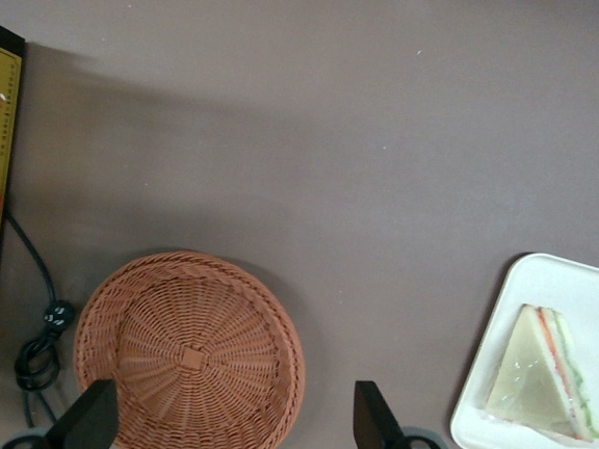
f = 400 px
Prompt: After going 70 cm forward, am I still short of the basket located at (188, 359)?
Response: Nope

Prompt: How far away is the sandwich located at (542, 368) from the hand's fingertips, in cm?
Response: 43.1 cm

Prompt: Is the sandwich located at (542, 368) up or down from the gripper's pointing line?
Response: Down

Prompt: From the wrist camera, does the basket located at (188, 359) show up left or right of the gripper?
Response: Left

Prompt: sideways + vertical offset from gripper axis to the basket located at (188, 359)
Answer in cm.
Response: Left by 9.1 cm and down by 14.4 cm

